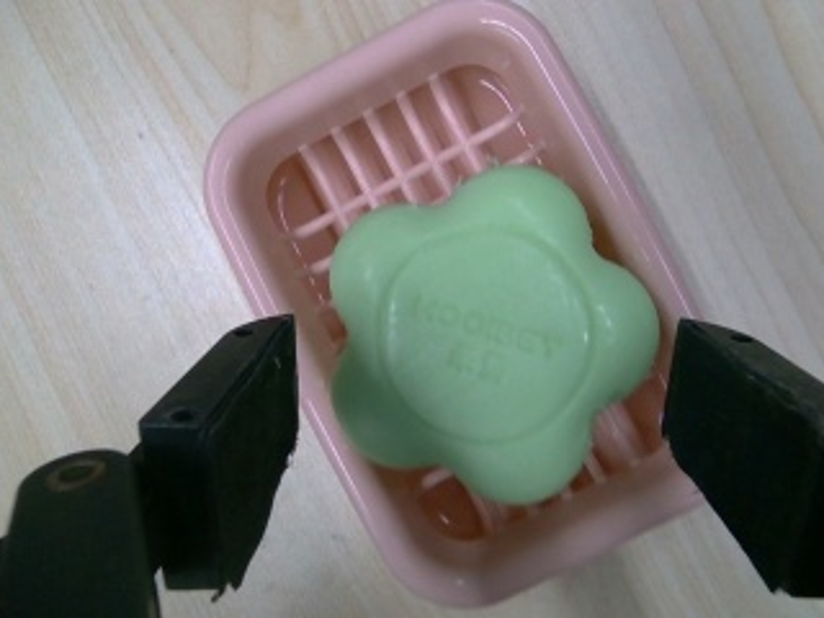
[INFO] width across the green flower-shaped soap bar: 5.9 cm.
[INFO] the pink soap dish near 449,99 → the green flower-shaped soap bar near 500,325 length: 6.4 cm.
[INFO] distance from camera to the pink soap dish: 13.5 cm.
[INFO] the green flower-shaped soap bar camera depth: 10.1 cm.
